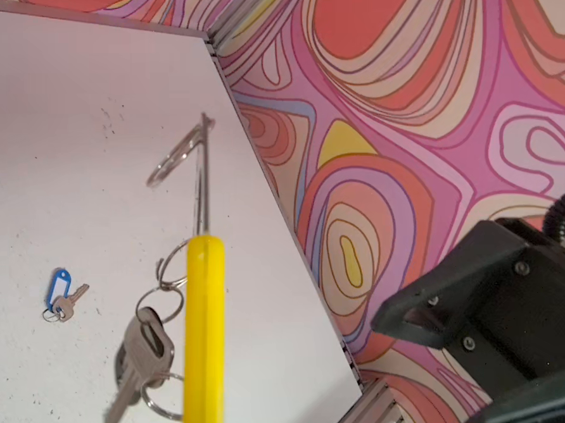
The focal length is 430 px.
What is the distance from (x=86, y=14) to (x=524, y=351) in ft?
2.332

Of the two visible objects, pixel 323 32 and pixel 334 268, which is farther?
pixel 334 268

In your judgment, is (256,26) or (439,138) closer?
(439,138)

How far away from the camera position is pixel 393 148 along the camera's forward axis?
0.773 metres

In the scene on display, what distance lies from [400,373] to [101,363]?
576 mm

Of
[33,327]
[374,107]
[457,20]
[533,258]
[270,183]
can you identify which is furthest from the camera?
[270,183]

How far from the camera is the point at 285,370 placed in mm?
672

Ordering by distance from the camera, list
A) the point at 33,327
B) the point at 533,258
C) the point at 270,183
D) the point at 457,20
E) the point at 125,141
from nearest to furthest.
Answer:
the point at 533,258
the point at 33,327
the point at 125,141
the point at 457,20
the point at 270,183

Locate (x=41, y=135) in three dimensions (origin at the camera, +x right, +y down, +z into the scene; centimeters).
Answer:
(-31.2, -9.3, 50.2)

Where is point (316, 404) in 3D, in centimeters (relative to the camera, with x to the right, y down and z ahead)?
(4.7, 28.7, 69.3)

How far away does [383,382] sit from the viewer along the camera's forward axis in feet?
2.783

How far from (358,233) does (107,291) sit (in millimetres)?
486

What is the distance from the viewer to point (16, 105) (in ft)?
1.609

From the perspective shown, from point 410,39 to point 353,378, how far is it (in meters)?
0.535

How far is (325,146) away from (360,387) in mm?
420

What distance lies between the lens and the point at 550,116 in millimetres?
656

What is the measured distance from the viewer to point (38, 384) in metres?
0.392

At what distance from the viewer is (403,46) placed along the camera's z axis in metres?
0.738

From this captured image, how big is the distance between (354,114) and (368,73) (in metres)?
0.067

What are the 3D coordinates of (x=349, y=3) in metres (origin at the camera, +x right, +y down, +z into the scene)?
(0.105, -0.330, 0.774)

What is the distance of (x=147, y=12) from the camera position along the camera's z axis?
0.757 meters

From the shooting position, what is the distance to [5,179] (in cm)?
44.4

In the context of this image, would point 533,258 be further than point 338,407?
No
